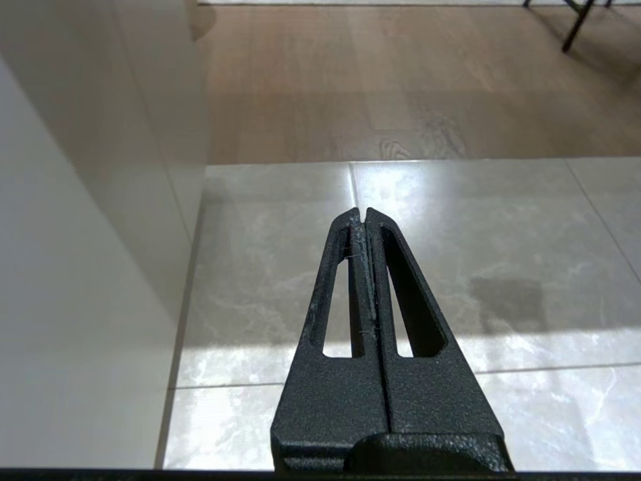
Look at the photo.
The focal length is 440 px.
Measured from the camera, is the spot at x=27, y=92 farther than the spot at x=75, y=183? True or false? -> False
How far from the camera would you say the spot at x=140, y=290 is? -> Approx. 57.8 cm
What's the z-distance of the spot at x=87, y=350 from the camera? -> Approx. 43.4 cm
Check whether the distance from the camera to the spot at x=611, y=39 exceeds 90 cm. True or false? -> True
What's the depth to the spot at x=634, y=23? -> Approx. 194.7 cm
